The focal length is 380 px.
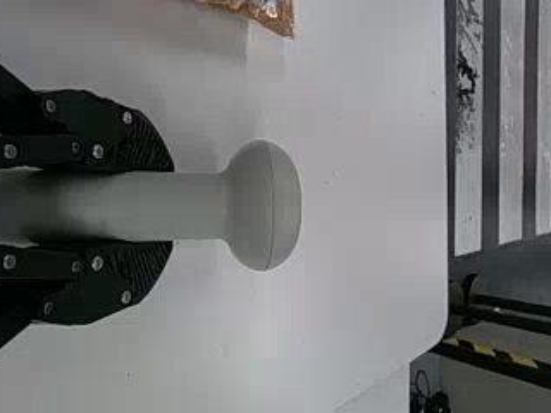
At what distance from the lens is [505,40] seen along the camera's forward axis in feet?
8.772

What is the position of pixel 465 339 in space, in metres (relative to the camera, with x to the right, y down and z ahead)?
(1.067, 0.749, 2.046)

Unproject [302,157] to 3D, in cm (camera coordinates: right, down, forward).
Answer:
(2.3, -4.1, 31.1)

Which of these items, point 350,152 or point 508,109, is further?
point 508,109

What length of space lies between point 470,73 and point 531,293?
82.41 inches

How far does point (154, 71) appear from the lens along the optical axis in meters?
0.229

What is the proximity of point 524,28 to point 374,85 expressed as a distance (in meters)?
3.471

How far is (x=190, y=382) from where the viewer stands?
0.814 feet

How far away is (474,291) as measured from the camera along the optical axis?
2337 millimetres

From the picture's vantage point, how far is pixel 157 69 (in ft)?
0.755

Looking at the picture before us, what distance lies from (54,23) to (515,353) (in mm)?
2304

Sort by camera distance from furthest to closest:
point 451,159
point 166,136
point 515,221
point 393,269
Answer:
1. point 515,221
2. point 451,159
3. point 393,269
4. point 166,136

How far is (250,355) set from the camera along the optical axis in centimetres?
28.1

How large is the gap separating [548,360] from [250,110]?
86.70 inches

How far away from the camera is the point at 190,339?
247 millimetres

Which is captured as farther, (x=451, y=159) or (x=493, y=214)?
(x=493, y=214)

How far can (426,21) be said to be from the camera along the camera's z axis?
1.452ft
